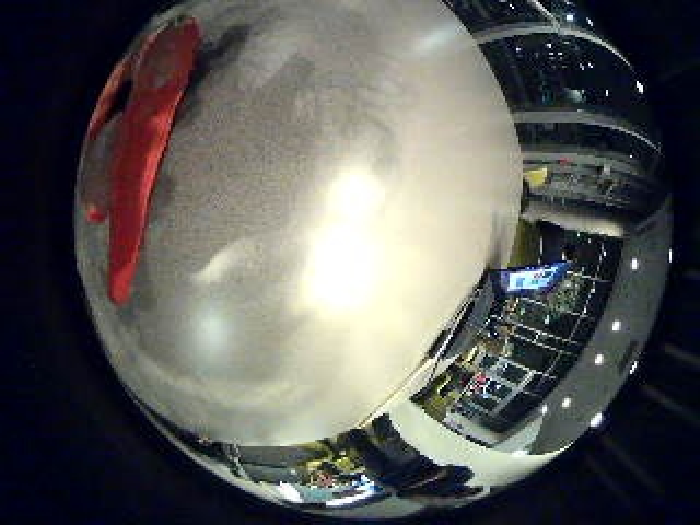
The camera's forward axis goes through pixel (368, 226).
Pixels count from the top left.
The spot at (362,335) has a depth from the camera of 13.8cm.
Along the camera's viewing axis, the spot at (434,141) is 15.6cm out.
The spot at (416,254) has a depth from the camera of 16.4cm.
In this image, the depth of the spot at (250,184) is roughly 7.3cm.
